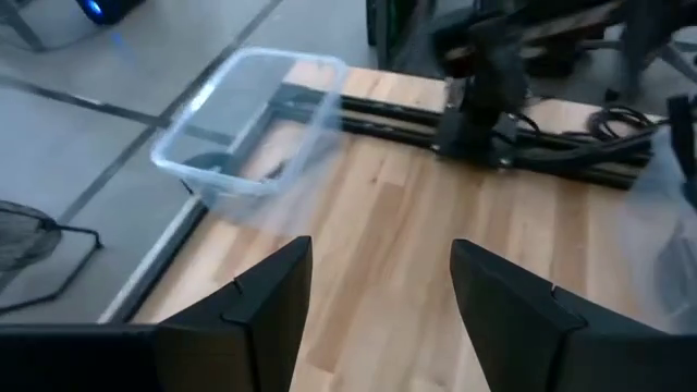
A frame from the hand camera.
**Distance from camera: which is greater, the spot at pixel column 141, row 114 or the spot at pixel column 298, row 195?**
the spot at pixel column 141, row 114

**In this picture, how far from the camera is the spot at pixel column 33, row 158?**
about 1.97 m

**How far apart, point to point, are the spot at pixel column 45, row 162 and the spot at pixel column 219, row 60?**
about 1.19 m

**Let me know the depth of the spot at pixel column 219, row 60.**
about 2.39 m

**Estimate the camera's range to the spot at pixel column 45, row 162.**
about 1.95 m

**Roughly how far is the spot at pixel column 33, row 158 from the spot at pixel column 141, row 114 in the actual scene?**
about 0.61 m

